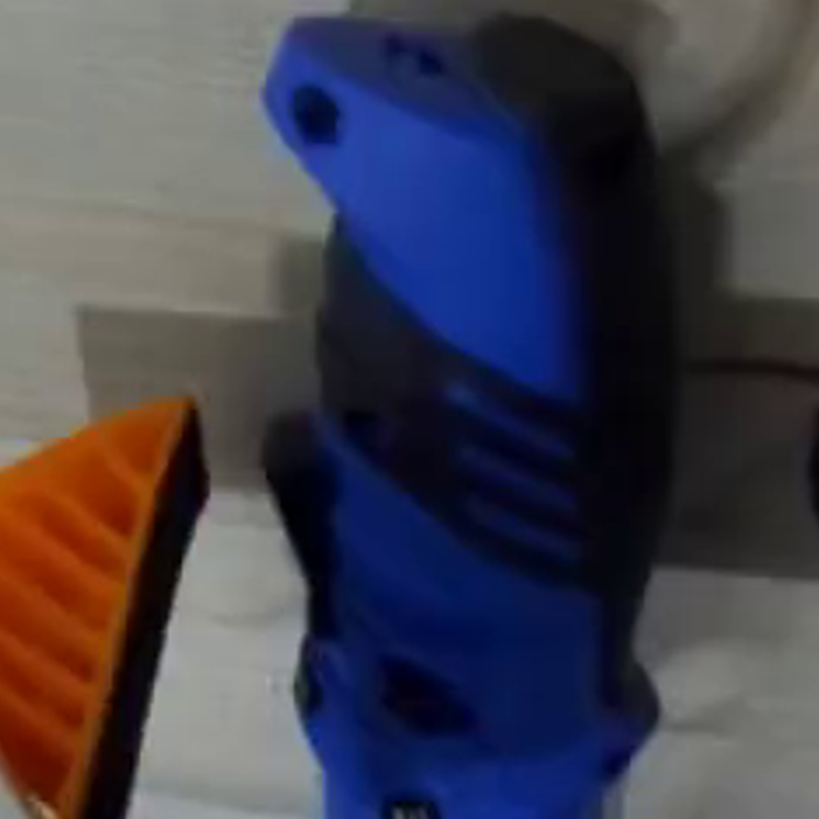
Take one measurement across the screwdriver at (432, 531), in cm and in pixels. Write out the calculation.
Real span ≈ 5.5 cm
Opposite edges: (292, 533), (660, 529)
Span in pixels = √((660 - 292)² + (533 - 529)²) = 368 px
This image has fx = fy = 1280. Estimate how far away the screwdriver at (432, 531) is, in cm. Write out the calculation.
Depth = focal length · real span / span in pixels = 1280 · 5.5 / 368 = 19.1 cm
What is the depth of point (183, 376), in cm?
21.1
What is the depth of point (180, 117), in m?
0.188
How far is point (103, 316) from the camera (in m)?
0.207
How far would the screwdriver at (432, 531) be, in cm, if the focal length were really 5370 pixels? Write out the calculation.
Depth = focal length · real span / span in pixels = 5370 · 5.5 / 368 = 80.3 cm
